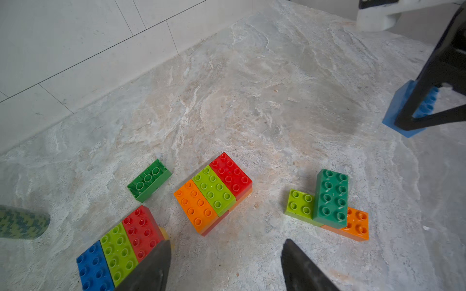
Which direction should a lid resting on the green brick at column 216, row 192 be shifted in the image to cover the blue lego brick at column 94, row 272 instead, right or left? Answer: Left
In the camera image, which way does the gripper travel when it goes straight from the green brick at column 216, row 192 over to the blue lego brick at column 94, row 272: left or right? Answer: Left
